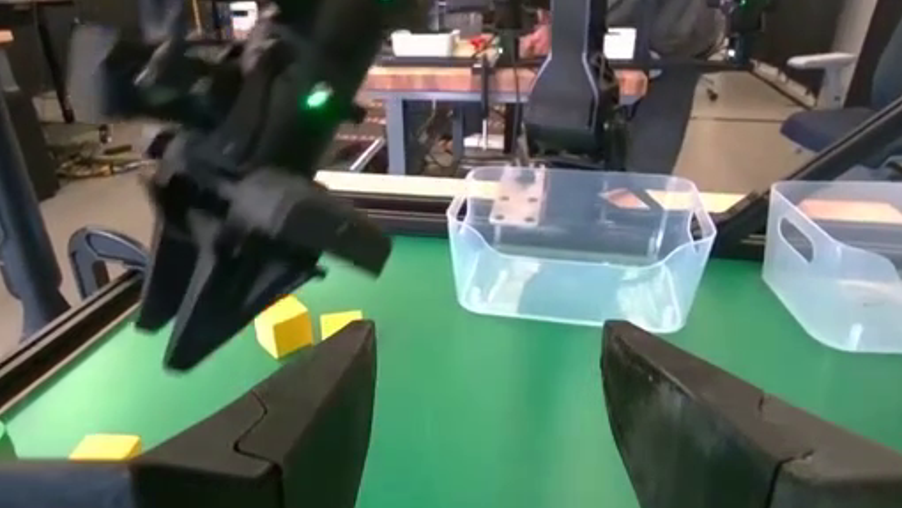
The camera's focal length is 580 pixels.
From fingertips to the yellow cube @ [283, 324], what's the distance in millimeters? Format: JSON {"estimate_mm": 318}
